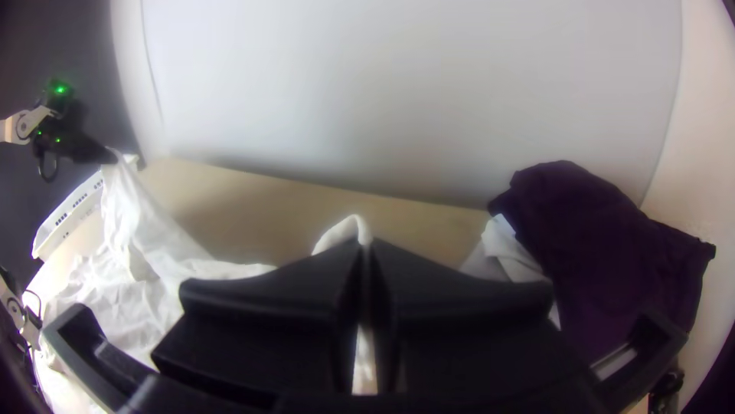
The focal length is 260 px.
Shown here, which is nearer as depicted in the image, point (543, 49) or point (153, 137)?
point (543, 49)

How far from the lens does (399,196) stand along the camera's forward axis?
27.30 inches

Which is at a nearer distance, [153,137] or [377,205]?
[377,205]

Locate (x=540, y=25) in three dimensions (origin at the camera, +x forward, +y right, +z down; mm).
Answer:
(368, 337, -293)

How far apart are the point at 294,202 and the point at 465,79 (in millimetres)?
413

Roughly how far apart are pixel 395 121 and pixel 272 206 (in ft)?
1.071

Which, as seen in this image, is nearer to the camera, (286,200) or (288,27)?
(286,200)

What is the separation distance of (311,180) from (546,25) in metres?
0.729

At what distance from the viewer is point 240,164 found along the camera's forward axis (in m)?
0.862

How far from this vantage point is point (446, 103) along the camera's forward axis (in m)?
0.529

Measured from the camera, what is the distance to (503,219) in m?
0.290

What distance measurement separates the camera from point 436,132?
571 millimetres

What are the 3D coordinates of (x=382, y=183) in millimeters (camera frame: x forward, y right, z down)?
(691, 37, 20)

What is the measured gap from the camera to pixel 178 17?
634mm

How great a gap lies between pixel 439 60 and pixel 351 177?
380 millimetres

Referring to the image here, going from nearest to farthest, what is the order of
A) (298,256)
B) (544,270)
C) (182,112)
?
(544,270) < (298,256) < (182,112)

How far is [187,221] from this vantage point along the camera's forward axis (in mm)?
414

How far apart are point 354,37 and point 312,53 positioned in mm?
114

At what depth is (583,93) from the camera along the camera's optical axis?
0.400m

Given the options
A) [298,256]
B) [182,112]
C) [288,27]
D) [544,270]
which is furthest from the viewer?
[182,112]

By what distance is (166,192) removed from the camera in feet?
1.631

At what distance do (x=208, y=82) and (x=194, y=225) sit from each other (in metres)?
0.568

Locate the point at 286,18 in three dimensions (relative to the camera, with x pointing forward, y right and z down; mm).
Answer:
(535, -198, -384)
